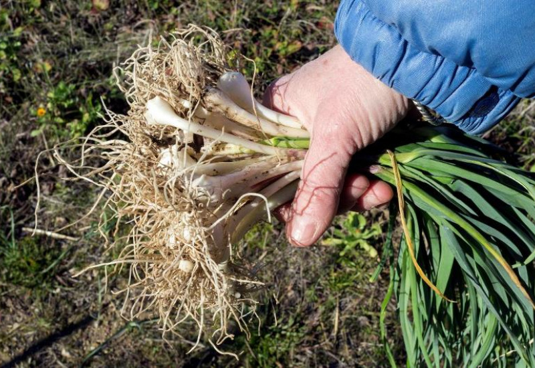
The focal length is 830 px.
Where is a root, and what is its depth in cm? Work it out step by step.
Pixel: (180, 186)
Endpoints: (172, 36), (194, 346)
Size in pixels = sqrt((194 - 172)^2 + (346 - 36)^2) = 311 px
Physical size ≈ 16.8 cm
Depth = focal length * physical size / size in pixels = 830 * 16.8 / 311 = 44.8 cm
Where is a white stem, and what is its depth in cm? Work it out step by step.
Pixel: (177, 122)
Endpoints: (146, 107), (283, 154)
Size in pixels = sqrt((283 - 146)^2 + (154 - 107)^2) = 145 px
Physical size ≈ 7.7 cm
Depth = focal length * physical size / size in pixels = 830 * 7.7 / 145 = 44.1 cm
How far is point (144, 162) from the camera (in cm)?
43.8
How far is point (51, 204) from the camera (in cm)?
65.1
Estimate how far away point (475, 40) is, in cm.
37.0
